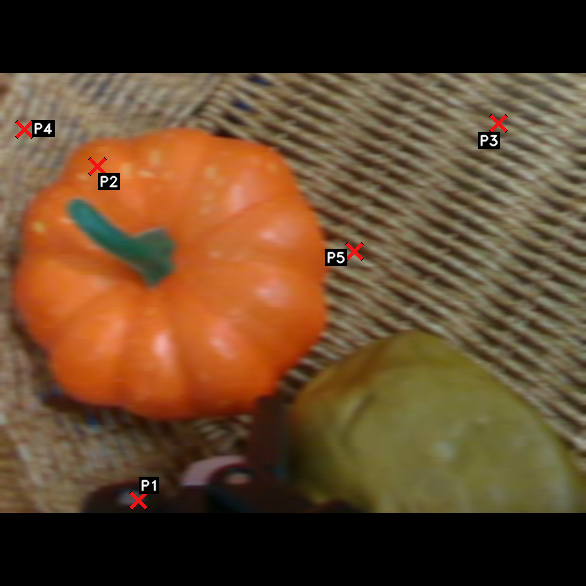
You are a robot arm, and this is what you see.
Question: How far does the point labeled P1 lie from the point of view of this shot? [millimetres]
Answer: 122 mm

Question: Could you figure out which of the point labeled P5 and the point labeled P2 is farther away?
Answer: the point labeled P5

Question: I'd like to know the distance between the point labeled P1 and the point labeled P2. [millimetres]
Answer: 105 mm

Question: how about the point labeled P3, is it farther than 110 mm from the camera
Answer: yes

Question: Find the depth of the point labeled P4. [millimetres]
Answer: 229 mm

